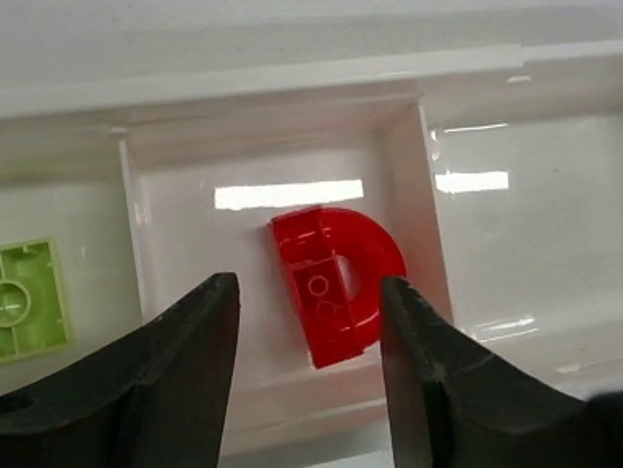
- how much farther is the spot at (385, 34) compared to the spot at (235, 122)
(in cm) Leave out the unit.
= 5.2
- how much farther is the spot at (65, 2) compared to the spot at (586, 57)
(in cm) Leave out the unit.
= 3.4
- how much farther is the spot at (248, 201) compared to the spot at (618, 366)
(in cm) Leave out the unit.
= 2.8
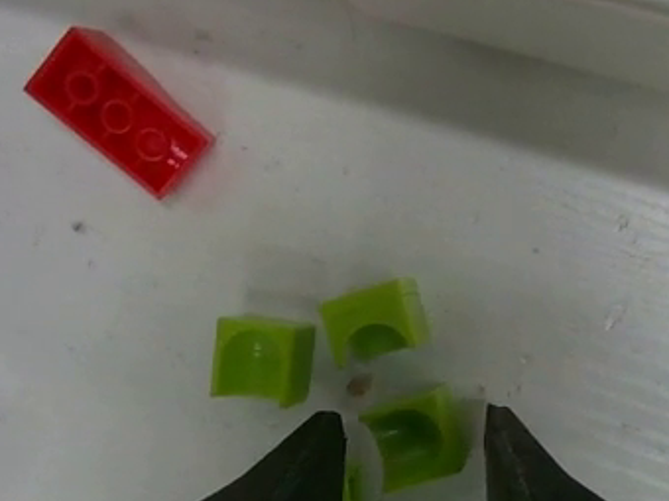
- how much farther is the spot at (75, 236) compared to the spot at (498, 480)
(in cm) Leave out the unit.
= 7.6
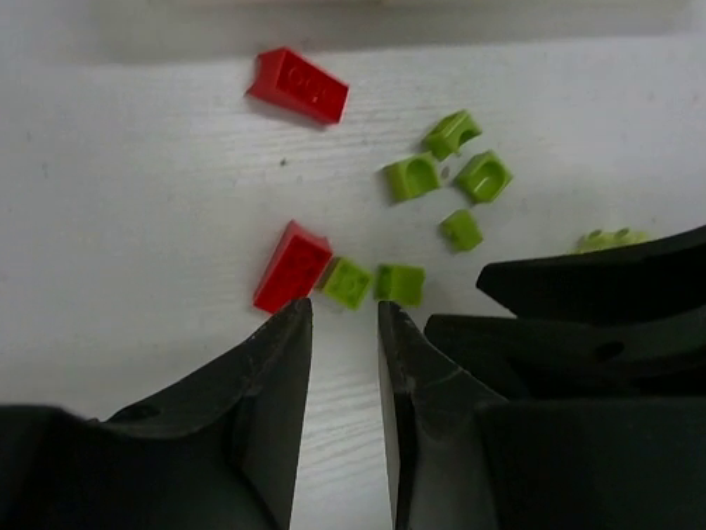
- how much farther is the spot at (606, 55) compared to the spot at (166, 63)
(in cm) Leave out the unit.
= 6.8
